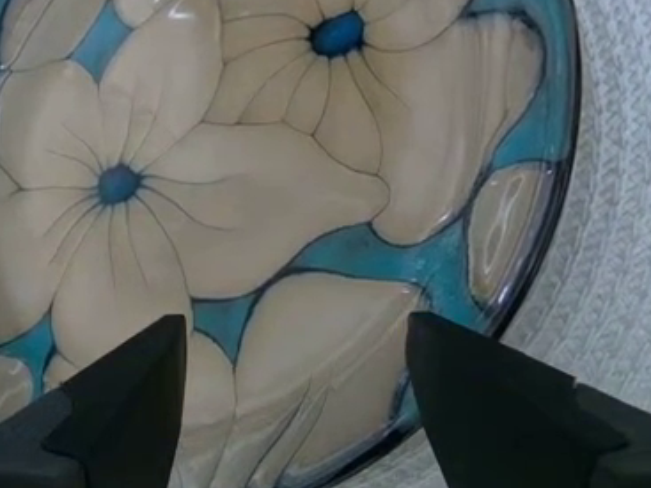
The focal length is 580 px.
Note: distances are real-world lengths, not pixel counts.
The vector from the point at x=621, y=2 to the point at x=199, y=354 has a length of 13.7 cm.
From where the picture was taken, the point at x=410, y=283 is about 13.4 cm away.
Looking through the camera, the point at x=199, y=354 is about 15.6 cm away.
